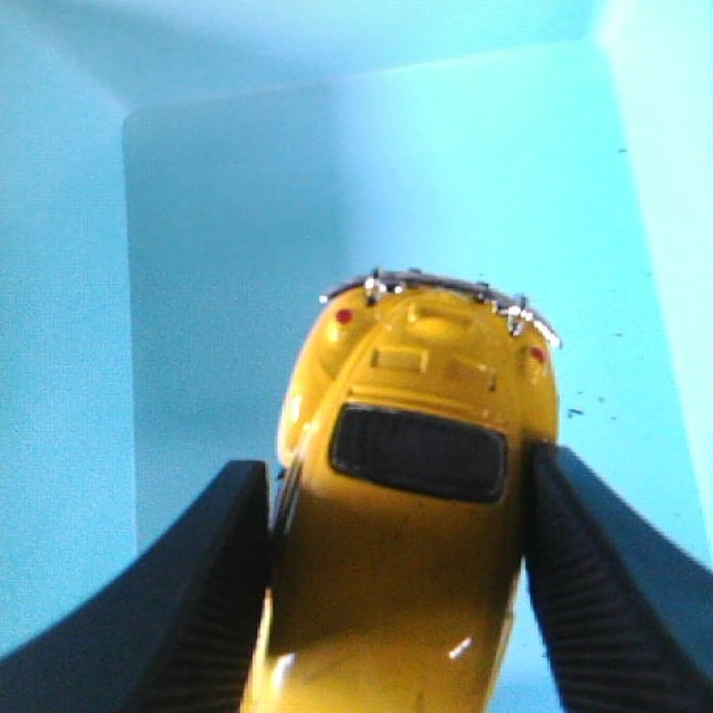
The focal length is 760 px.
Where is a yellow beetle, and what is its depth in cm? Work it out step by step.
Pixel: (422, 399)
Opposite edges: (284, 485), (522, 516)
Span in the image = √((522 - 284)² + (516 - 485)²) = 240 px
Real span ≈ 3.5 cm
Distance from the camera = focal length × real span / span in the image = 760 × 3.5 / 240 = 11.1 cm
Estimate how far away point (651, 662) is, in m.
0.071
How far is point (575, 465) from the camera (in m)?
0.107
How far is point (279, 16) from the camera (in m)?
0.284
